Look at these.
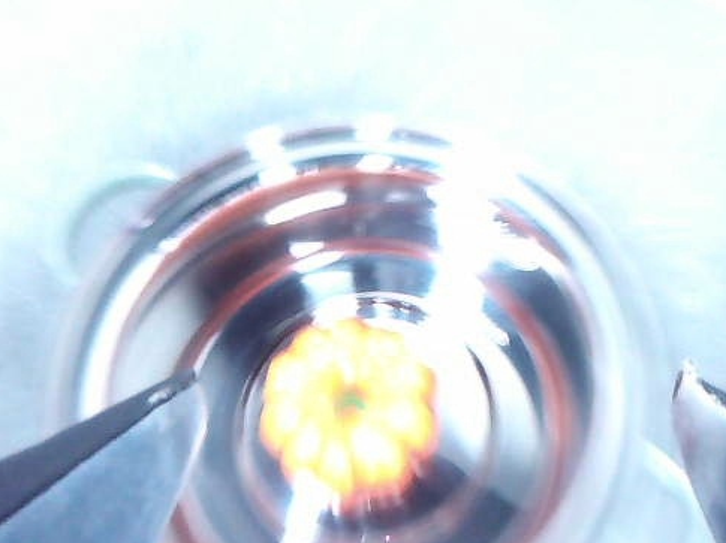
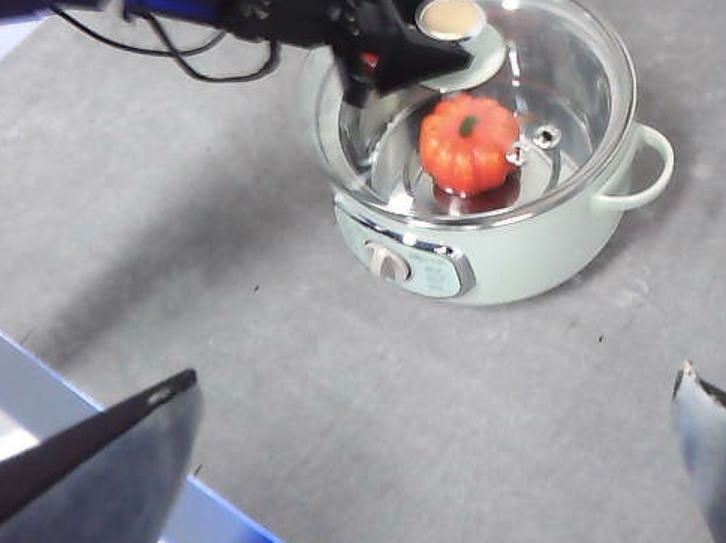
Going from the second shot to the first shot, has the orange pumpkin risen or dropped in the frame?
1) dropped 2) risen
1
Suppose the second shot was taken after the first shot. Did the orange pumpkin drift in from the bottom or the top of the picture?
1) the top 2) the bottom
2
